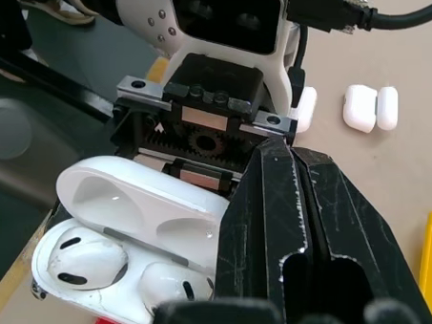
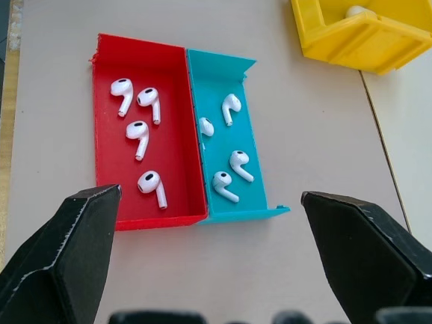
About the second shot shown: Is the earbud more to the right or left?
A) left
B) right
A
